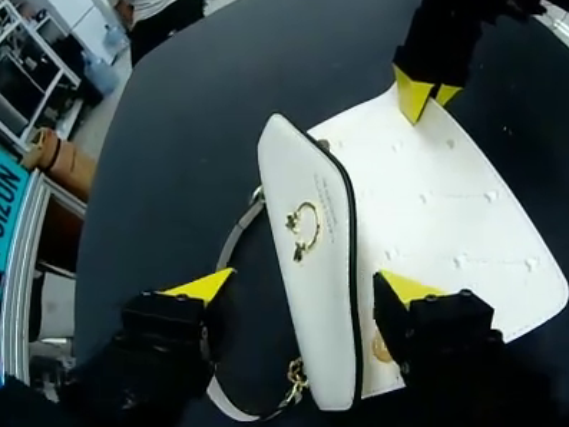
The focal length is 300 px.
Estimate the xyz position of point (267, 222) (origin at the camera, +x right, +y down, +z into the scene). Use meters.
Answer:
(-0.015, 0.008, 0.271)

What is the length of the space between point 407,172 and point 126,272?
315mm

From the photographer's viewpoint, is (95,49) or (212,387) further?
(95,49)

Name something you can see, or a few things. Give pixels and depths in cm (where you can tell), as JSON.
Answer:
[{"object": "thin strap", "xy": [231, 406], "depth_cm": 20.8}, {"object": "gold ring clasp", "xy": [303, 229]}]

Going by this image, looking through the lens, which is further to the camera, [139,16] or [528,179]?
[139,16]

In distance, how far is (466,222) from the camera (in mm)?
149

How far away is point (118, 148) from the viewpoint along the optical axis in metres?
0.459

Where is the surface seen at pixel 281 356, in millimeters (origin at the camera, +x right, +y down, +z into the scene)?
(-4, 110, 215)

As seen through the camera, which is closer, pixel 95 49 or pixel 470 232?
pixel 470 232

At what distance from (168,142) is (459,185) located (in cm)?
36.6

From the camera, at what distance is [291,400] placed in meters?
0.197

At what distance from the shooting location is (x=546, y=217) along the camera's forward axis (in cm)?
16.7

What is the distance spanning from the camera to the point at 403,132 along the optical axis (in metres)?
0.194

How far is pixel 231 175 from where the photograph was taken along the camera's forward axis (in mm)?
315

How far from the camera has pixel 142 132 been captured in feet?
1.452

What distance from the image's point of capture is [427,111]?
0.610 feet

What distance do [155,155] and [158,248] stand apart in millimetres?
149

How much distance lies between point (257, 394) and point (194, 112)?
0.359m
